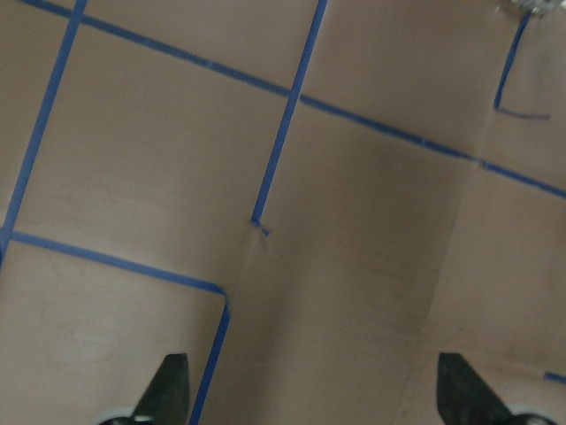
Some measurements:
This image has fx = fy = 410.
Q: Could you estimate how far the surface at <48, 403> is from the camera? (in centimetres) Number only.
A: 43.1
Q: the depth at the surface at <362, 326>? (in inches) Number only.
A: 19.3
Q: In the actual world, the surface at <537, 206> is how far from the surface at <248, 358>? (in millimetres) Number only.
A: 409
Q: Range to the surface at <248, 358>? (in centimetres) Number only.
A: 46.6
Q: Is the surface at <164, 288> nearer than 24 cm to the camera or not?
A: No
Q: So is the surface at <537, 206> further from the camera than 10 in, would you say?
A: Yes
